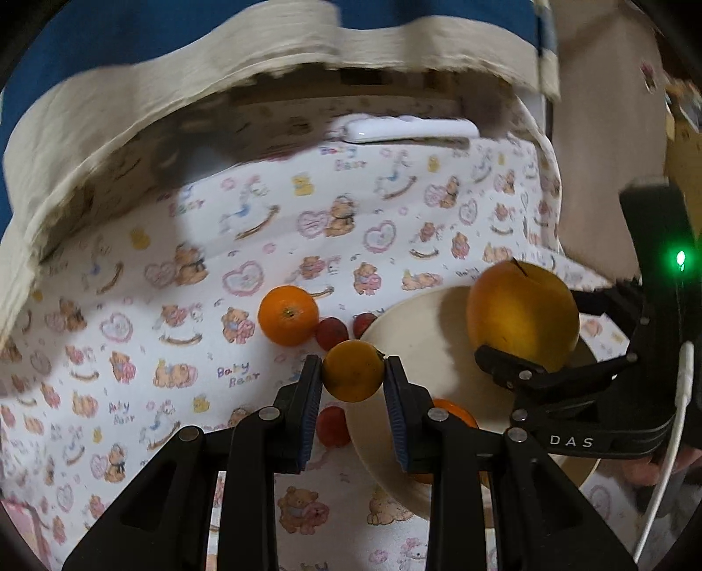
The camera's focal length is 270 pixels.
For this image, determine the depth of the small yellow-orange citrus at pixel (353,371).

roughly 0.109 m

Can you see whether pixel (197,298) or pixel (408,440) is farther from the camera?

pixel (197,298)

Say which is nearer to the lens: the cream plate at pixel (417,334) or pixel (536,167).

the cream plate at pixel (417,334)

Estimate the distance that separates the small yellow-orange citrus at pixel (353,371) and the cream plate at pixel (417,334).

roughly 0.110 m

